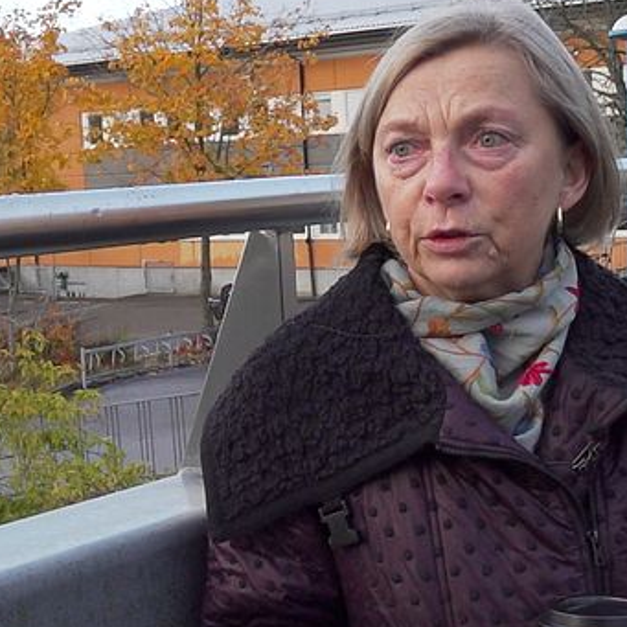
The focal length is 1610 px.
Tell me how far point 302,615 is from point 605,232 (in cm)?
75

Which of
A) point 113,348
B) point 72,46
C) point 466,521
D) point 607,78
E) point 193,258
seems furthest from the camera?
point 72,46

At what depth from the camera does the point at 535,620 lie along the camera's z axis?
1855mm

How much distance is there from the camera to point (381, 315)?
6.81ft

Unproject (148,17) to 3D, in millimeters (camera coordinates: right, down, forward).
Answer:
(-3439, -6152, 33540)

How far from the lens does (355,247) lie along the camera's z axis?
7.43 feet

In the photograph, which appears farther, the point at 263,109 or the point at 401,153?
the point at 263,109

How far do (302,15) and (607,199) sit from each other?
1432 inches

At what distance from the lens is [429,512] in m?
1.93

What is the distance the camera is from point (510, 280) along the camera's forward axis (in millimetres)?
2111

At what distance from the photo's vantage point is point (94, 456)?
4.26 metres

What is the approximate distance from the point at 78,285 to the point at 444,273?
154cm

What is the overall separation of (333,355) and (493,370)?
0.21 metres

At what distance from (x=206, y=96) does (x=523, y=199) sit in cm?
2953

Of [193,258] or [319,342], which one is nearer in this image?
[319,342]

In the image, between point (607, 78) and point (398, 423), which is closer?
point (398, 423)

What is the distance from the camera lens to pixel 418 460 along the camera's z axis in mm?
1959

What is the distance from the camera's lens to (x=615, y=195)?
7.48ft

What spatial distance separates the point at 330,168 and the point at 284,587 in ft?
2.21

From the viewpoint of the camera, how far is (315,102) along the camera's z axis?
33069 millimetres

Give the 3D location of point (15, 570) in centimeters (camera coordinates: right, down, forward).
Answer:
(-33, 28, 177)

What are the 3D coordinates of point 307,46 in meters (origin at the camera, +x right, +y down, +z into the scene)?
(-0.12, -5.70, 34.44)

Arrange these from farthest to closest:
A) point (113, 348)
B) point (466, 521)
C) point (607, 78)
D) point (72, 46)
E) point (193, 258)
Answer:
point (72, 46), point (607, 78), point (113, 348), point (193, 258), point (466, 521)
